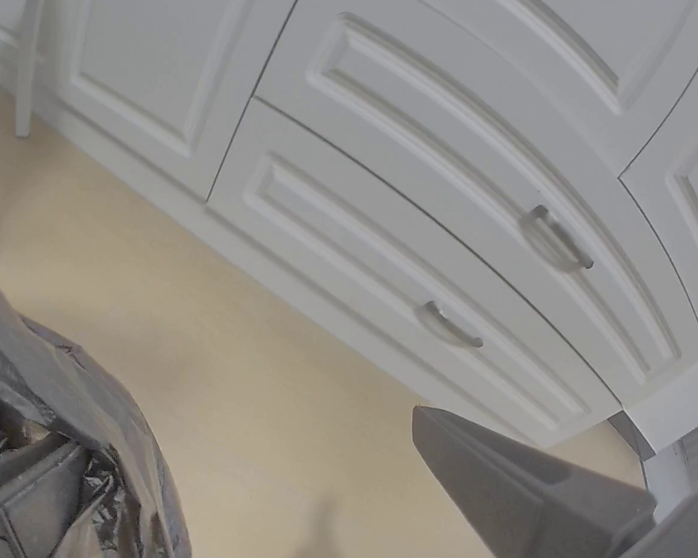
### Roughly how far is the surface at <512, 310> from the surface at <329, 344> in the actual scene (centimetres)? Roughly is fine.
Just about 28 cm.

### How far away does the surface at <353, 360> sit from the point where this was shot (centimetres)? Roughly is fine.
It's roughly 53 cm from the lens.

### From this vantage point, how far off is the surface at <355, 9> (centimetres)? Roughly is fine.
26 cm, roughly.

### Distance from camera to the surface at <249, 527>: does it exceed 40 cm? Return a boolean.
False

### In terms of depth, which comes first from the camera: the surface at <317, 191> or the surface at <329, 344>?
The surface at <317, 191>, by the look of it.

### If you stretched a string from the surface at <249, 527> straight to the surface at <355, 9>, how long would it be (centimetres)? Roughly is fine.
Roughly 56 cm.

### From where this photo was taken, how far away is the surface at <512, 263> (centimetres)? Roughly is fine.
Roughly 38 cm from the viewpoint.

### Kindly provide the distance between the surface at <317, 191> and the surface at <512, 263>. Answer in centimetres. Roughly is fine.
It comes to 26 cm.

